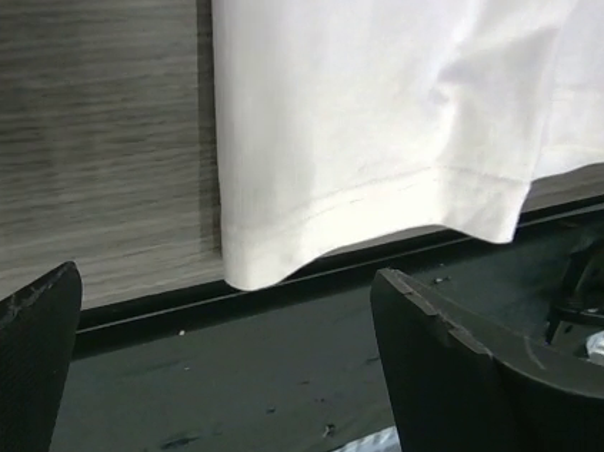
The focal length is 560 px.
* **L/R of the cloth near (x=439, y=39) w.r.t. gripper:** right
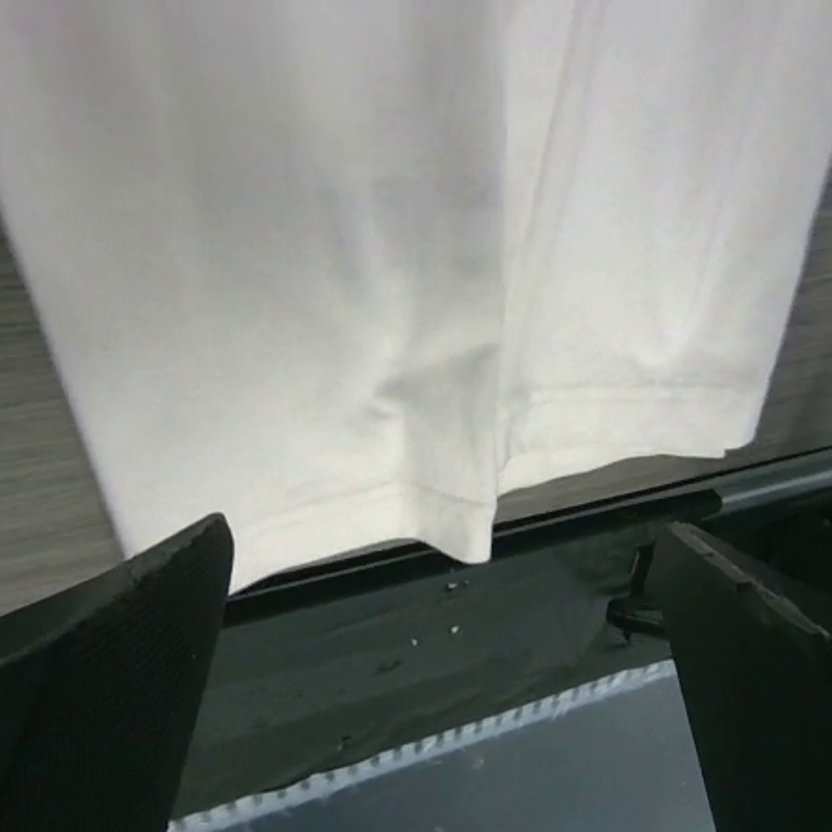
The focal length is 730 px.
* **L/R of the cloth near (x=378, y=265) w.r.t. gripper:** left
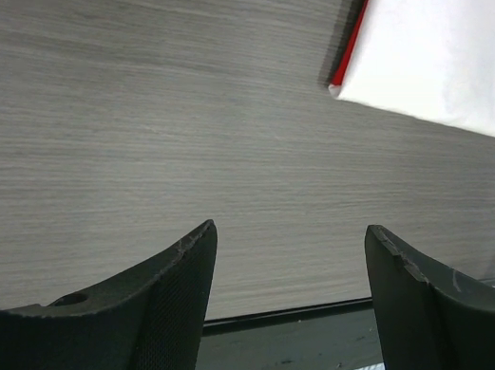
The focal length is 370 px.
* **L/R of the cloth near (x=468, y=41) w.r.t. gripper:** right
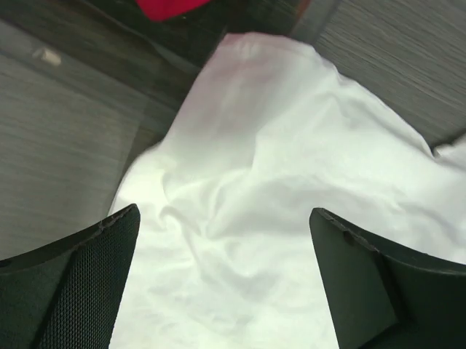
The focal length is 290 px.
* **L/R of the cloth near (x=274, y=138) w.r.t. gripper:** right
